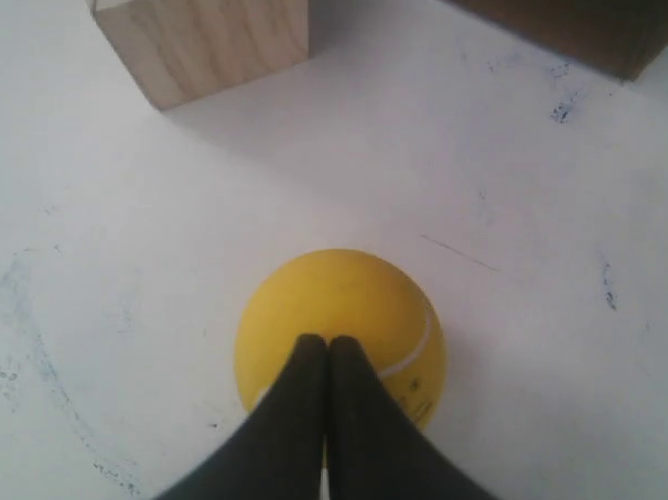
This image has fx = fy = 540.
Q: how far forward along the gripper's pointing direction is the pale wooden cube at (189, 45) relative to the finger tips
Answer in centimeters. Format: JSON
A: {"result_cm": 7.8}
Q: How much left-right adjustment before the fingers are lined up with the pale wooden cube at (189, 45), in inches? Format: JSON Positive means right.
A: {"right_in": -1.6}
